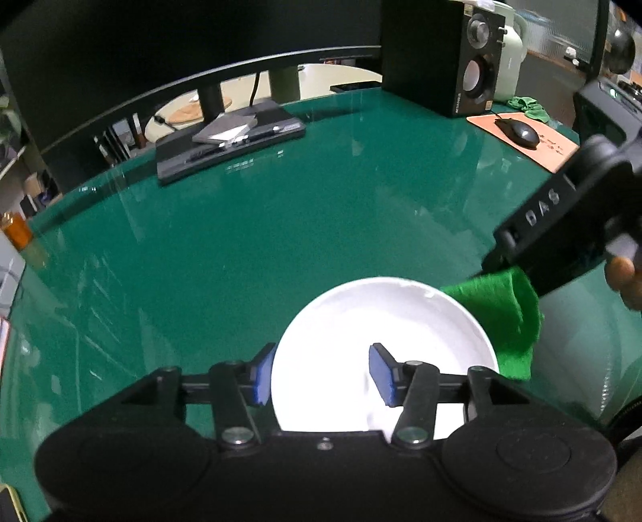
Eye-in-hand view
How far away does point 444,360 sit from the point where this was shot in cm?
around 15.1 centimetres

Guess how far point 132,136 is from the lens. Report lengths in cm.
around 212.2 centimetres

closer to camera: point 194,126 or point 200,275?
point 200,275

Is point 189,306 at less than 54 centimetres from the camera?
yep

